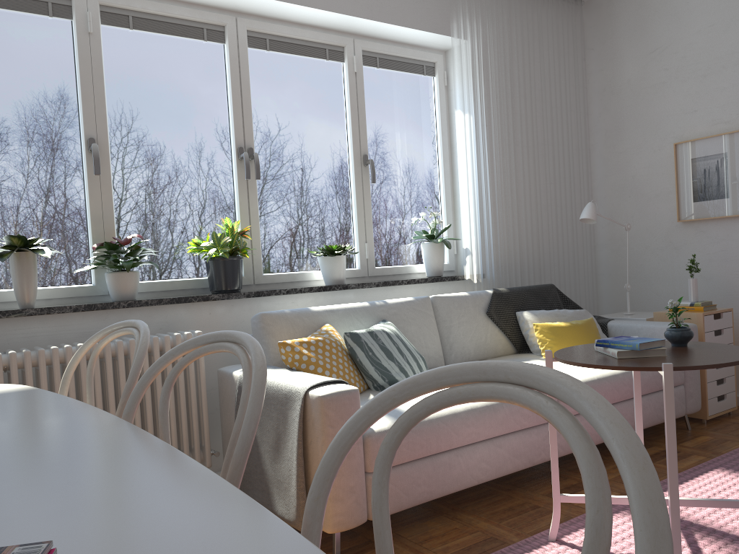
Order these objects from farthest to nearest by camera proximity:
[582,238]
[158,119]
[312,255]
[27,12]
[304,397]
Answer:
[582,238], [312,255], [158,119], [27,12], [304,397]

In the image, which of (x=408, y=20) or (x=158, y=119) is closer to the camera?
(x=158, y=119)

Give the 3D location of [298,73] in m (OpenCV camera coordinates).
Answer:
(-0.41, -1.25, 3.71)

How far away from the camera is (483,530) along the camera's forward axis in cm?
241

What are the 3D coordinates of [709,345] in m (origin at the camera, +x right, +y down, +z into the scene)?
(1.18, 0.20, 2.21)

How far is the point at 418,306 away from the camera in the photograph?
136 inches

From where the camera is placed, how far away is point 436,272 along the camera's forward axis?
4.04 m

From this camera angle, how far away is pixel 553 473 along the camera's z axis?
2.25 m

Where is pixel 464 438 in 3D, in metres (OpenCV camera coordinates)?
(0.38, 0.60, 2.53)

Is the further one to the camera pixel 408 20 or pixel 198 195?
pixel 408 20

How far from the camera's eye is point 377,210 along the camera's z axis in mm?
4021

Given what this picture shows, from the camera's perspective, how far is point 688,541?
2.20 meters

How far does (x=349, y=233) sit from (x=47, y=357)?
6.17ft

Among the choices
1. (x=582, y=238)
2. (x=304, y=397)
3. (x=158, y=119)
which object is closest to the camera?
(x=304, y=397)

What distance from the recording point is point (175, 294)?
10.7ft

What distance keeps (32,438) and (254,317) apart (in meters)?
1.97

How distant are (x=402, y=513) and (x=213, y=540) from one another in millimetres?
2174

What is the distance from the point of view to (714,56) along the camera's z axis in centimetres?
405

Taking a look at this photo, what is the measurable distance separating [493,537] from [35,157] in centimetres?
256

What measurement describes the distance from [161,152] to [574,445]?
3.14 meters

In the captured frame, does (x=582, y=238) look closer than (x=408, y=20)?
No

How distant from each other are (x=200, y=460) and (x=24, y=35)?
2086mm

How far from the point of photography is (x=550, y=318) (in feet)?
12.2
